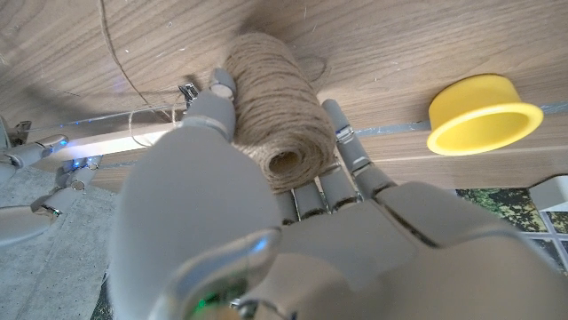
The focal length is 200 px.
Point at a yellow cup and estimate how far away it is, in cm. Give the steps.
Location: (480, 129)
Edge pixels: (468, 78), (492, 149)
Size in the image = √((492 - 468)² + (149 - 78)²) = 75 px
Actual size ≈ 8.4 cm
Distance from the camera = focal length × actual size / size in the image = 200 × 8.4 / 75 = 22.4 cm
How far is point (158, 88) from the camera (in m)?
0.264
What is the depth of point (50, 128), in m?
0.393
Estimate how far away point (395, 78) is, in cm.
21.4
